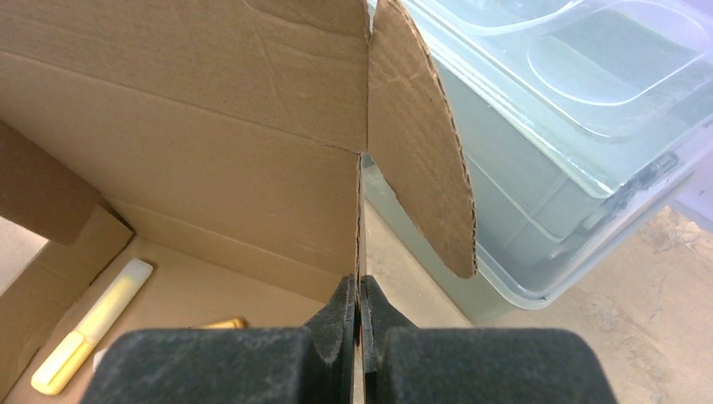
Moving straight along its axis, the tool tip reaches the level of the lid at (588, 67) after one hundred ten millimetres.
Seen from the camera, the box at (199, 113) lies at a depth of one hundred thirty-six millimetres.
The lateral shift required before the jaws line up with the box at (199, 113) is fifty-nine millimetres left.
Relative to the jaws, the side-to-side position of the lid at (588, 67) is one hundred twenty-six millimetres right.
